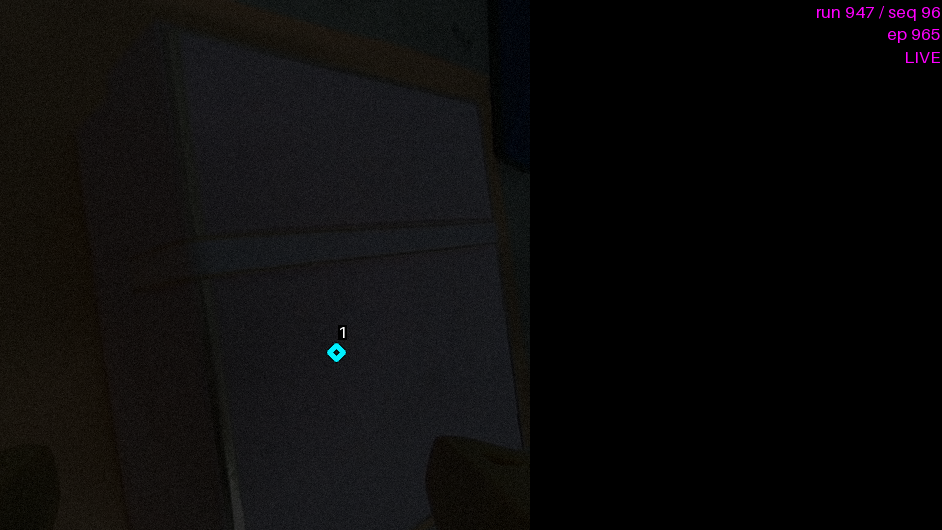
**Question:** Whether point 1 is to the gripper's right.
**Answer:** Yep.

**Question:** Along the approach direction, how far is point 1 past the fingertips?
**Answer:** ~0.043m.

